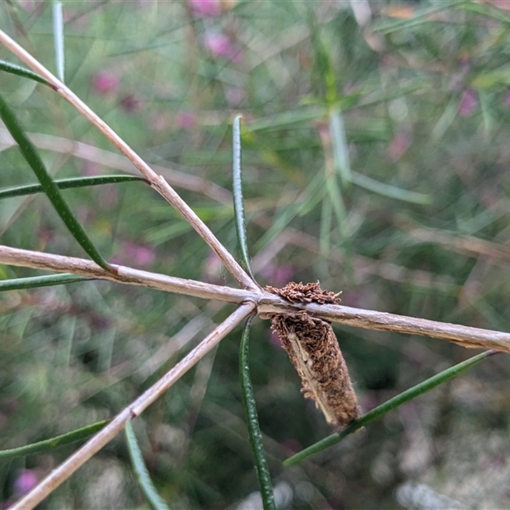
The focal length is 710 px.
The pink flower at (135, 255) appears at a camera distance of 178mm.
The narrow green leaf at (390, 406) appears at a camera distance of 69mm.
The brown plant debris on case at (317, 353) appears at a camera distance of 69mm.
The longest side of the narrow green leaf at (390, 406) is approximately 23mm.
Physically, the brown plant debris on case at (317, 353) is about 15mm in length.
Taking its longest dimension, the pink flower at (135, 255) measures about 10mm.
